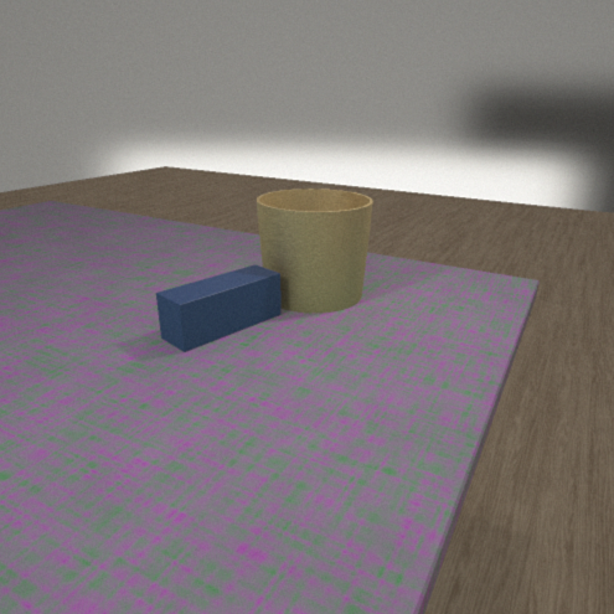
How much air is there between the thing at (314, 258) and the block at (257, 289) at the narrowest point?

11 millimeters

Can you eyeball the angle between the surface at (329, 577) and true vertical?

90 degrees

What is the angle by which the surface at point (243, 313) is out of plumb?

0 degrees

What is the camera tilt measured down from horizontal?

23 degrees

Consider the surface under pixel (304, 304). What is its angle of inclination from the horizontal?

86 degrees

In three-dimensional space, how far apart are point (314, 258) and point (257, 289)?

81 millimeters

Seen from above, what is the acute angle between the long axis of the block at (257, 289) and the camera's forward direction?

45 degrees

